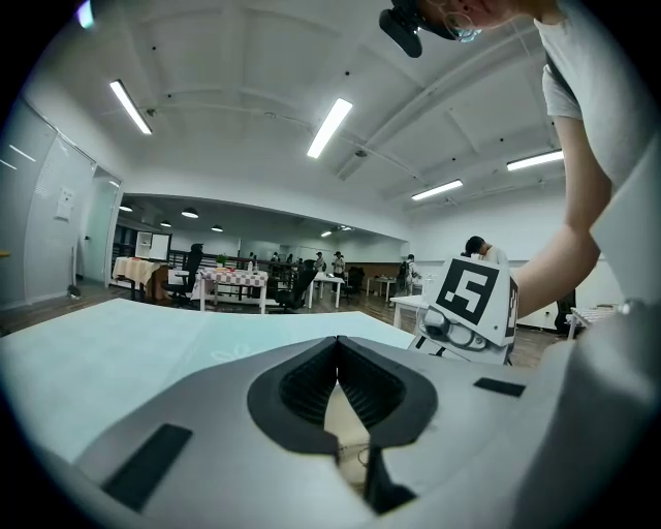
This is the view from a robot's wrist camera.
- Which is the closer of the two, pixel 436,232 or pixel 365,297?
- pixel 436,232
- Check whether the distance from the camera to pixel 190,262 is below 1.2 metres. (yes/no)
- no
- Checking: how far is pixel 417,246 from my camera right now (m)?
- 4.66 metres
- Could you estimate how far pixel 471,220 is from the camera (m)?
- 3.15 metres
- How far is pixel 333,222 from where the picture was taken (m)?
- 3.82 metres
